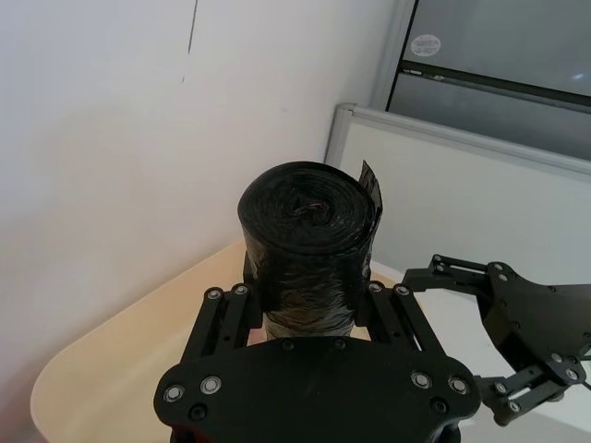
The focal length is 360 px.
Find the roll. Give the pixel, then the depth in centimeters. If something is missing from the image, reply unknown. 310,217, 13.5 cm
